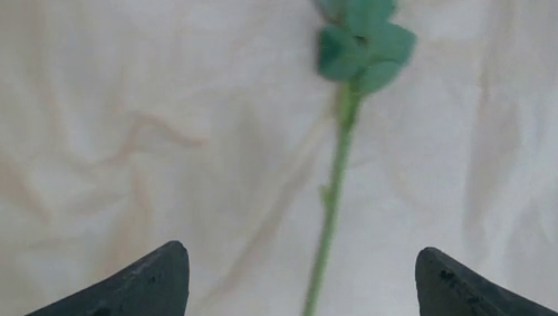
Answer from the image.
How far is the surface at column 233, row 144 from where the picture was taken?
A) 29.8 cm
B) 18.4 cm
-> A
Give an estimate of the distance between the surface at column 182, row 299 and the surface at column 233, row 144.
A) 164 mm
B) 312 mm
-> A
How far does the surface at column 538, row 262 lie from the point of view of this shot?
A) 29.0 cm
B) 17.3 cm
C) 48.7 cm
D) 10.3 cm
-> A
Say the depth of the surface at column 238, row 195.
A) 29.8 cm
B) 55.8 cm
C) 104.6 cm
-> A
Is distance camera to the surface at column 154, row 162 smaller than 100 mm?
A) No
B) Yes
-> A
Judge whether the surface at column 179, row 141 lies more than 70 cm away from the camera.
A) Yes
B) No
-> B
